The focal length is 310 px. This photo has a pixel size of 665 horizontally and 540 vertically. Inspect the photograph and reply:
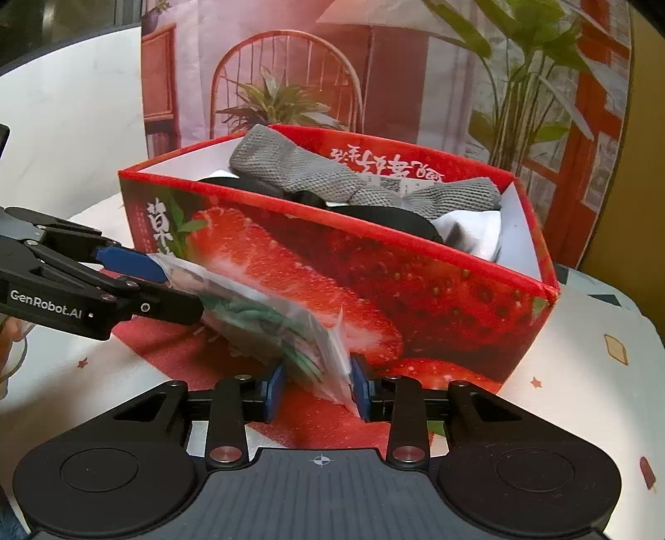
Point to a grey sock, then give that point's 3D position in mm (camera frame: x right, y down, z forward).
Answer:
(299, 166), at (-22, -138, 326)

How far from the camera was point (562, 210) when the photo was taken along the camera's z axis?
17.95 inches

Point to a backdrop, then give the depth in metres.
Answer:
(291, 62), 0.550 metres

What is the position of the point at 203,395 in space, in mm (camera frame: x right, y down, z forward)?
(-35, 31, 86)

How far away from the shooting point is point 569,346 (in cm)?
25.9

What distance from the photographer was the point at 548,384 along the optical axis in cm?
22.1

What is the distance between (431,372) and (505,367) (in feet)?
0.14

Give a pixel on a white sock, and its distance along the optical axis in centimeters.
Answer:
(470, 233), 19.7 centimeters

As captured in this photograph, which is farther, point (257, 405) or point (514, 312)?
point (514, 312)

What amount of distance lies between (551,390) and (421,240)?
0.22m

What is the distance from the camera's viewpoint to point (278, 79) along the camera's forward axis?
1.926 feet

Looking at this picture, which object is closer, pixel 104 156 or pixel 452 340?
pixel 452 340

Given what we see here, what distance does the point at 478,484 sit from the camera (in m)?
0.04

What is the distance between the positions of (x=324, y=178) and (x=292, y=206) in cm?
18.9

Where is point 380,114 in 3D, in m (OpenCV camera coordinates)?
(0.121, -0.355, 0.546)

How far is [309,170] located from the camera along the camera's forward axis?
12.80 inches

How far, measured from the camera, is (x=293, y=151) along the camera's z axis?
0.33 meters

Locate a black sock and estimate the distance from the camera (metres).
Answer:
(387, 216), 0.214 metres

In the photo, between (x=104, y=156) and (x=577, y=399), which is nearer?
(x=577, y=399)

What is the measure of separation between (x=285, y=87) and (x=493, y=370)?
2.282ft

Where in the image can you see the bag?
(258,316)

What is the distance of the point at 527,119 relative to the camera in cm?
40.9

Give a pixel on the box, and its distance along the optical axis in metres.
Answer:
(437, 291), 0.133 metres
